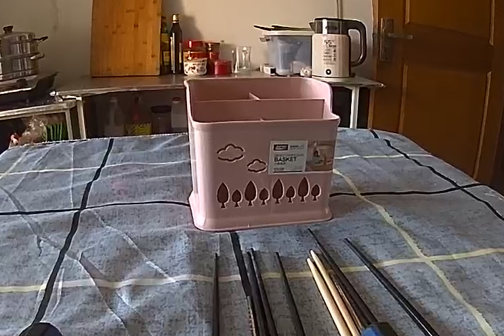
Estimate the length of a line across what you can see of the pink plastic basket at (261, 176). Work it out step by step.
Physical size: about 14.6 cm
Edges: (189, 155), (334, 150)
Size in the image = sqrt((334 - 189)^2 + (155 - 150)^2) = 145 px
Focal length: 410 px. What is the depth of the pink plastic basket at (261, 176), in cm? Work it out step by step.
Distance = focal length * physical size / size in the image = 410 * 14.6 / 145 = 41.3 cm
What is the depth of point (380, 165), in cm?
57.0
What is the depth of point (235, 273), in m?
0.333
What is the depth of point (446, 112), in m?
1.557
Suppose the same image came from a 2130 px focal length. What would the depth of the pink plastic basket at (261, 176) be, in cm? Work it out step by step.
Distance = focal length * physical size / size in the image = 2130 * 14.6 / 145 = 214.5 cm
